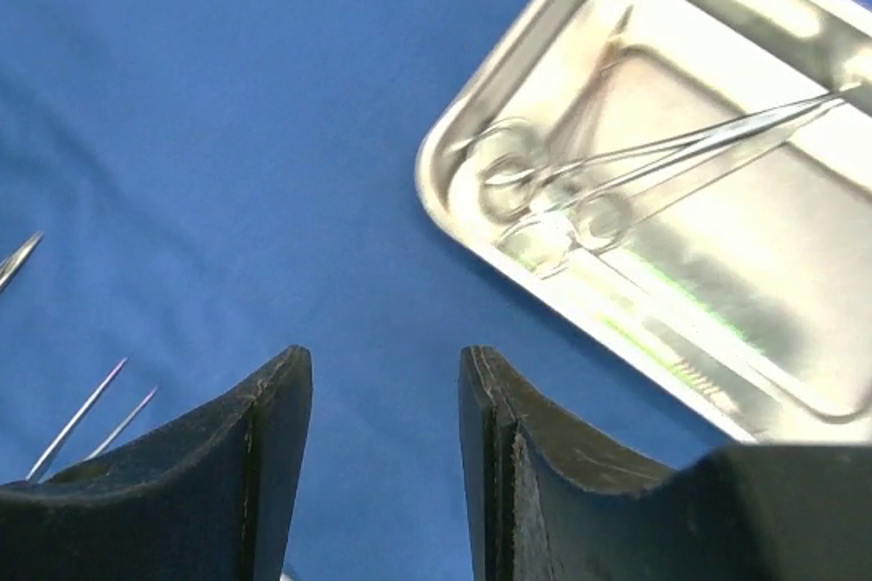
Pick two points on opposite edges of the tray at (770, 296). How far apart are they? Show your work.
Physical size ≈ 16.5 cm
Edge pixels: (625, 359), (871, 13)
Apparent size = sqrt((871 - 625)^2 + (359 - 13)^2) = 425 px
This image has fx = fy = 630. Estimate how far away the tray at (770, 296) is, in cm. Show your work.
Distance from the camera = focal length * physical size / apparent size = 630 * 16.5 / 425 = 24.5 cm
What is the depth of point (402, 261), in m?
0.279
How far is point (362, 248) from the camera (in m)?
0.282
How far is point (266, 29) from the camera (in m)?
0.300
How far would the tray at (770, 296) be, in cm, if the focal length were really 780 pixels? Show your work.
Distance from the camera = focal length * physical size / apparent size = 780 * 16.5 / 425 = 30.3 cm
